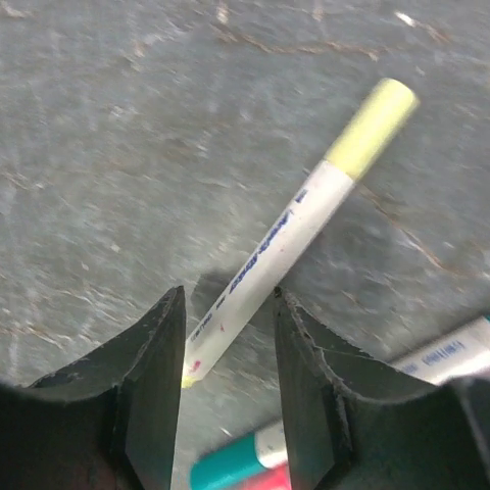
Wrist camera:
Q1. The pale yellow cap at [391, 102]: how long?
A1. 32 mm.

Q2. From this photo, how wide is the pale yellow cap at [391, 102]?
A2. 13 mm.

